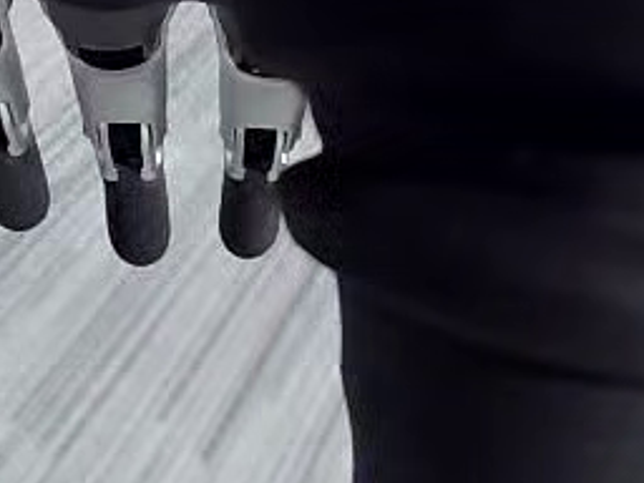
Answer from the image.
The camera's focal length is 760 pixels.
What's the range from the camera to the spot at pixel (x=441, y=353)? In centimetres, please. Round it. Number only. -> 6
which of the spot at pixel (x=298, y=28) and the spot at pixel (x=36, y=328) does the camera see from farther away -> spot at pixel (x=36, y=328)
Could you estimate how far the spot at pixel (x=157, y=388) is from the camera? In centimetres, please. Round it. Number only. -> 78
What's the depth to the spot at pixel (x=484, y=476)? In centimetres, please. Round it. Number only. -> 6
Find the distance between the spot at pixel (x=471, y=464) and the camera. In centimetres, please. Round it. Number only. -> 6
depth from camera for the spot at pixel (x=547, y=469)
In centimetres, please. Round it. Number only. -> 6
distance the spot at pixel (x=547, y=469) and the spot at pixel (x=298, y=28)
In centimetres, please. Round it. Number only. -> 4
